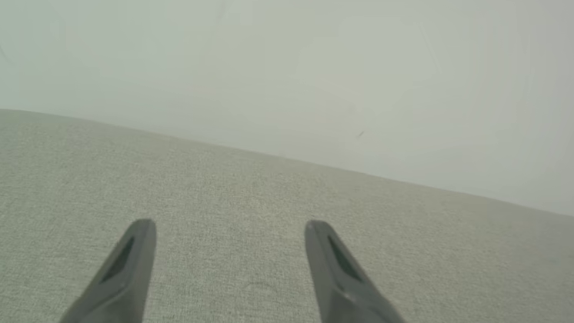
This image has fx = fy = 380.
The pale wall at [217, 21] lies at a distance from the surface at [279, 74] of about 0.124 meters.
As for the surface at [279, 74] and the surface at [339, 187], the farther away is the surface at [279, 74].
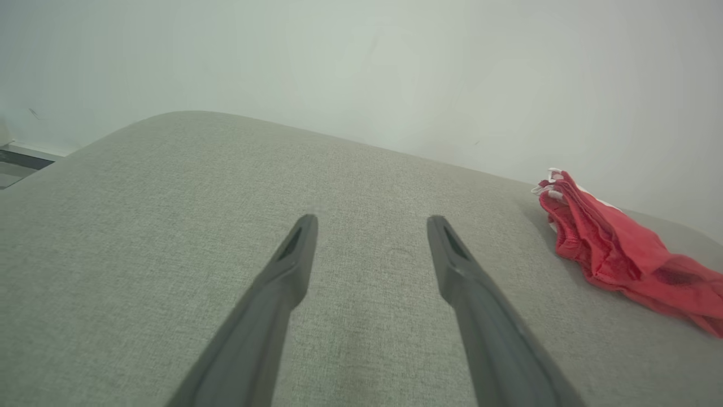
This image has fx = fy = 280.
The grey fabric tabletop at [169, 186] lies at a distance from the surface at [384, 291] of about 0.219 meters.
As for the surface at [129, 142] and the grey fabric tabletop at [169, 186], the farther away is the surface at [129, 142].
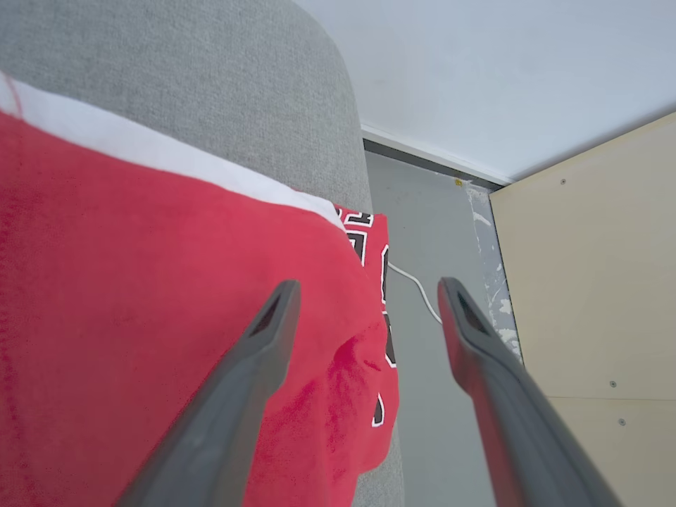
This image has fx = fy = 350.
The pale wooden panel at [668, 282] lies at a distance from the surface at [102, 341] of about 0.829 meters.
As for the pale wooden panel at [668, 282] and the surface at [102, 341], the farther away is the pale wooden panel at [668, 282].
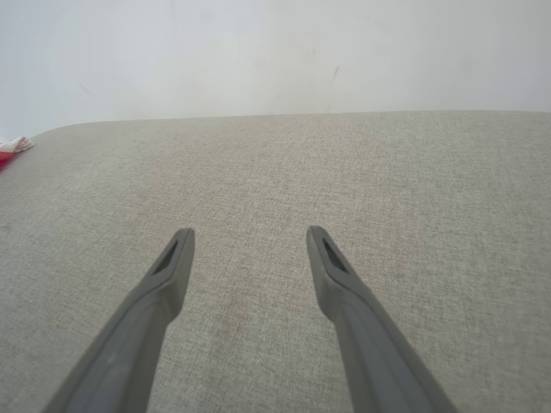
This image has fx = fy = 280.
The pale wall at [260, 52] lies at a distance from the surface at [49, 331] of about 0.489 meters.
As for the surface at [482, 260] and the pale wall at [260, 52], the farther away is the pale wall at [260, 52].
